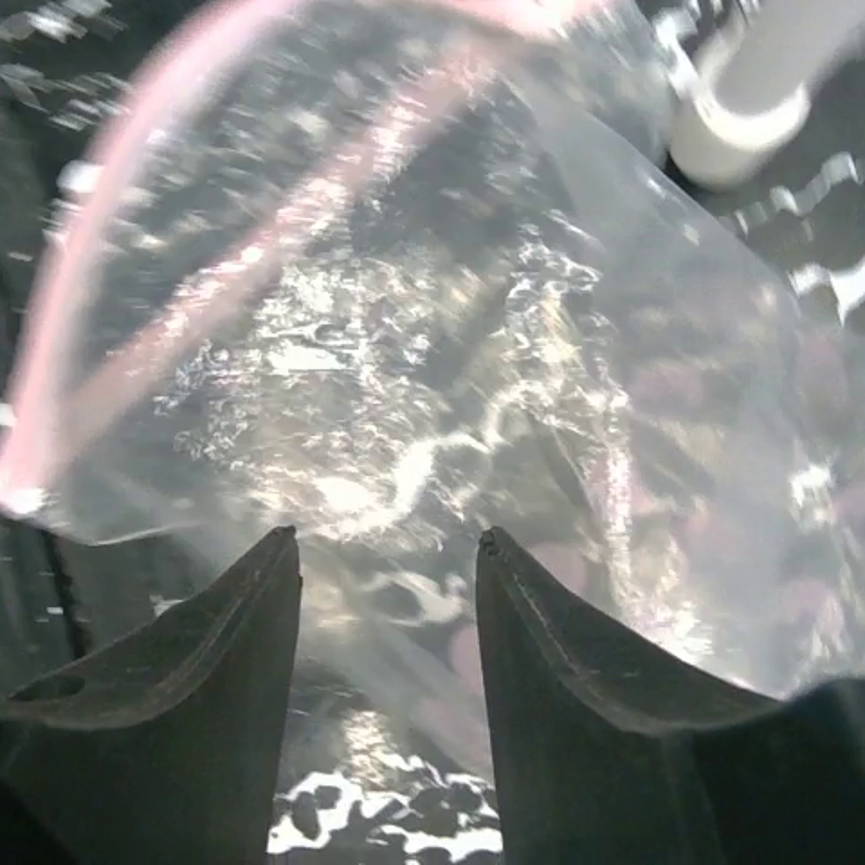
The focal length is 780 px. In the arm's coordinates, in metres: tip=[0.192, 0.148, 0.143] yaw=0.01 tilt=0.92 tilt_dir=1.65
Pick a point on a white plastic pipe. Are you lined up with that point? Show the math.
White plastic pipe: at (768, 62)
Going straight down, the gripper lands at: (421, 509)
Offset right in the picture ≈ 0.096 m
Offset up in the picture ≈ 0.118 m
Picture right, in the arm's axes = (cos(yaw), sin(yaw)) = (cos(0.01), sin(0.01)) = (1.000, 0.010)
Picture up, in the arm's axes = (-sin(yaw), cos(yaw)) = (-0.010, 1.000)
Move = offset right × picture right + offset up × picture up = 0.096 × (1.000, 0.010) + 0.118 × (-0.010, 1.000) = (0.095, 0.119) m
New position = tip + move = (0.192, 0.148) + (0.095, 0.119) = (0.287, 0.267) m
Distance to move = √(0.095² + 0.119²) = 0.152 m
Lined up (within 0.02 m)? 0.152 ≥ 0.02, so no
